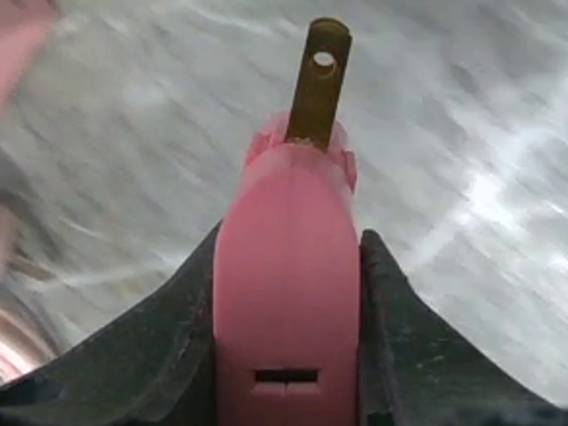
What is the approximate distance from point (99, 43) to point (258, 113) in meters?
0.051

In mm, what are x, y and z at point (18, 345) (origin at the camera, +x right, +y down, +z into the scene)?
(-86, 43, 284)

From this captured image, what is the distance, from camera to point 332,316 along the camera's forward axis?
0.099 metres

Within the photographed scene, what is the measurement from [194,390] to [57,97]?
182 millimetres

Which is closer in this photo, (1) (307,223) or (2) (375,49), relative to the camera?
(1) (307,223)

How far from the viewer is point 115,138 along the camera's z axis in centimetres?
24.9

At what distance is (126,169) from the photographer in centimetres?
25.3

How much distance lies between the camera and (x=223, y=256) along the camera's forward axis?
99 mm

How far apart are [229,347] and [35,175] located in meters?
0.187

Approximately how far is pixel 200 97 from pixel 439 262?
0.257 ft

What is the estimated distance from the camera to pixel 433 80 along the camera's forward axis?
0.653ft

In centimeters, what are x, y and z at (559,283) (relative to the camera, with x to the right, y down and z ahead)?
(6.9, 1.8, 20.8)

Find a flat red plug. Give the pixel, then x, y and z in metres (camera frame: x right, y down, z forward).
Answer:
(285,334), at (0.000, 0.014, 0.099)

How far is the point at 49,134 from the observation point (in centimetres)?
26.0

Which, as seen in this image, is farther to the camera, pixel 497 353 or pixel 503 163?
pixel 497 353

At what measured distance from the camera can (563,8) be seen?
0.586 ft

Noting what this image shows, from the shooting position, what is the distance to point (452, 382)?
0.081m
